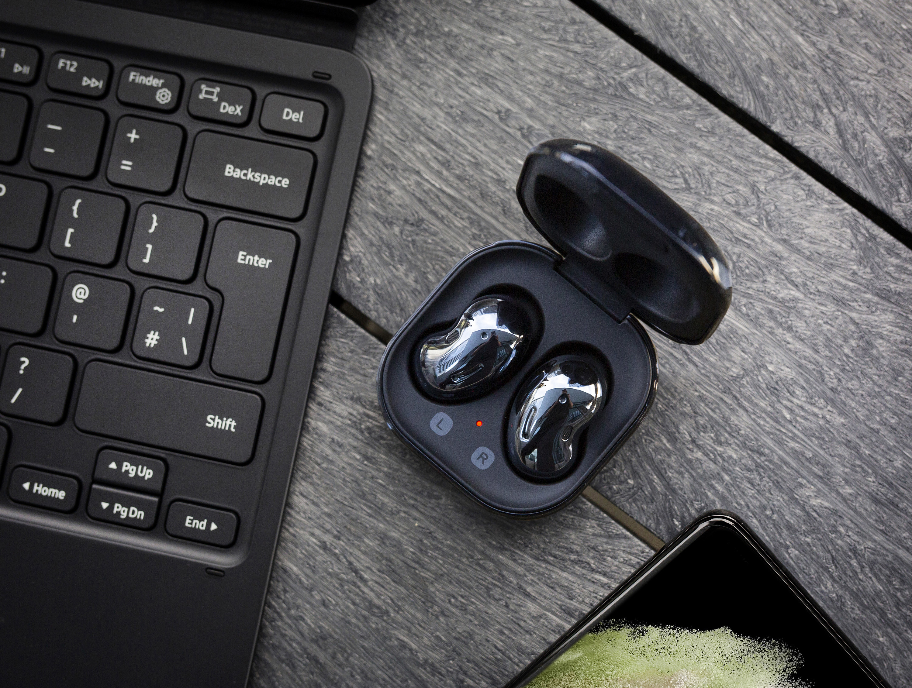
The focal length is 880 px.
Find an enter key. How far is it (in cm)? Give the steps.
Position in the image: (248, 296)
Edges: (243, 378), (253, 225)
Span in pixels = sqrt((253 - 243)^2 + (378 - 225)^2) = 153 px
Actual span ≈ 3.2 cm
Distance from the camera = focal length * actual span / span in pixels = 880 * 3.2 / 153 = 18.4 cm
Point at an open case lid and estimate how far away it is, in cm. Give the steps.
Position in the image: (626, 239)
Edges: (529, 153), (719, 323)
Span in pixels = sqrt((719 - 529)^2 + (323 - 153)^2) = 255 px
Actual span ≈ 4.7 cm
Distance from the camera = focal length * actual span / span in pixels = 880 * 4.7 / 255 = 16.2 cm
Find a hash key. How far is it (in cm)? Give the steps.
Position in the image: (171, 327)
Edges: (166, 362), (175, 293)
Span in pixels = sqrt((175 - 166)^2 + (362 - 293)^2) = 70 px
Actual span ≈ 1.5 cm
Distance from the camera = focal length * actual span / span in pixels = 880 * 1.5 / 70 = 18.9 cm
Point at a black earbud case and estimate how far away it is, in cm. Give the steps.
Position in the image: (568, 314)
Edges: (445, 473), (661, 191)
Span in pixels = sqrt((661 - 445)^2 + (473 - 191)^2) = 355 px
Actual span ≈ 7.3 cm
Distance from the camera = focal length * actual span / span in pixels = 880 * 7.3 / 355 = 18.1 cm
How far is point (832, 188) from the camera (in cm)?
19.5
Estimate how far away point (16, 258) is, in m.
0.186
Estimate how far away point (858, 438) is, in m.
0.191
